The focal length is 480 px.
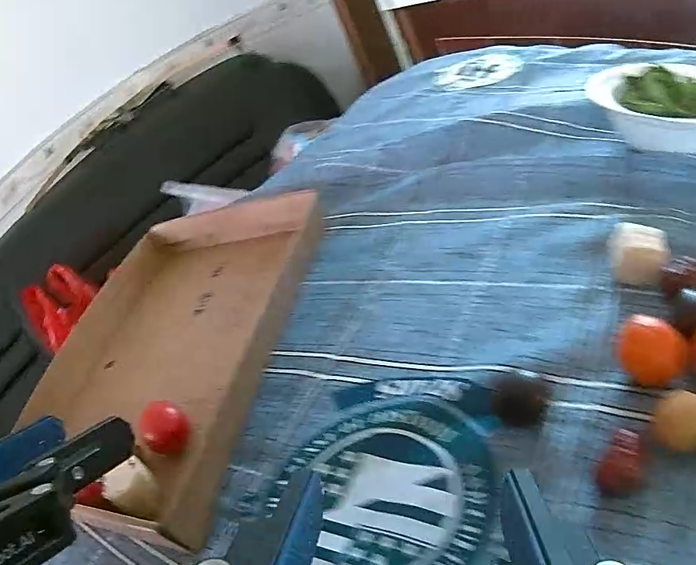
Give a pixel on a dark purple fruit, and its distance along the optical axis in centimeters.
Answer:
(520,398), 19.5 centimeters

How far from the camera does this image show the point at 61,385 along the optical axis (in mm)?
351

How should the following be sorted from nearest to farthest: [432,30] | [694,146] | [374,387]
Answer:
1. [374,387]
2. [694,146]
3. [432,30]

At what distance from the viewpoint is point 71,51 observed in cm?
113.6

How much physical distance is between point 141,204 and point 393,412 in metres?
1.094

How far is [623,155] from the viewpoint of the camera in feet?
1.070

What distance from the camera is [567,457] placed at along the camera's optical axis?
7.03 inches

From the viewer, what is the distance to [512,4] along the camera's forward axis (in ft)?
2.730

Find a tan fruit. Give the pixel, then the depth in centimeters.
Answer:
(681, 419), 15.1 centimeters

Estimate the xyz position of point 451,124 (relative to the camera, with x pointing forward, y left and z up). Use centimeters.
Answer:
(44.3, -9.6, 15.6)

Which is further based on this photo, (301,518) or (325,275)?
(325,275)

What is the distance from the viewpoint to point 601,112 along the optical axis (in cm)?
38.7

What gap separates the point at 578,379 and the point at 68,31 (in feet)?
5.100

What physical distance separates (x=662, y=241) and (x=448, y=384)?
146 mm

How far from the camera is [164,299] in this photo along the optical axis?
42.3 centimetres

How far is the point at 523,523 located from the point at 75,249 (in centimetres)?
122.3

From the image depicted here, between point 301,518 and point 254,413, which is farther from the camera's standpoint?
point 254,413

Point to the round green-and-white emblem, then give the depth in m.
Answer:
(391,503), 0.198 m

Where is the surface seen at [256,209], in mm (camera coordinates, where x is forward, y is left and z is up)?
(432, 84, 68)

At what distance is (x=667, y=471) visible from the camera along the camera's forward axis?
15.2 centimetres
